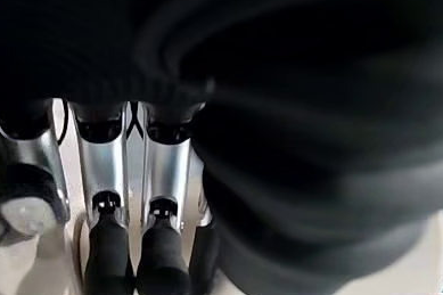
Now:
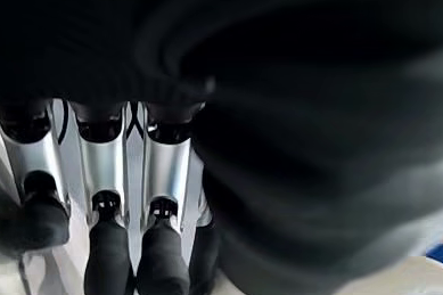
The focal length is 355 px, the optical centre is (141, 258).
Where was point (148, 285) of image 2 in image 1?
on the gripper
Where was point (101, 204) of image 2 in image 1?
on the gripper
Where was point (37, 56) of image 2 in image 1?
on the gripper
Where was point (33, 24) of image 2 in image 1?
on the gripper
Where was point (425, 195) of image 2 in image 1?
on the gripper
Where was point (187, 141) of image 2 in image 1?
on the gripper
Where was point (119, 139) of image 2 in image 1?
on the gripper
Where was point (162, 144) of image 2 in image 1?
on the gripper
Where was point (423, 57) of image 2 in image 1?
on the gripper
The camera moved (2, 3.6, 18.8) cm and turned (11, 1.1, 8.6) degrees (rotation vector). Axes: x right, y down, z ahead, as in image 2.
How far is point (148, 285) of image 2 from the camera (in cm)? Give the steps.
Match in image 1: it moves with the camera, so can't triangulate
Depth ≈ 12.3 cm
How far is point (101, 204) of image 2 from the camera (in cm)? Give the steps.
Match in image 1: it moves with the camera, so can't triangulate
Depth ≈ 15.1 cm
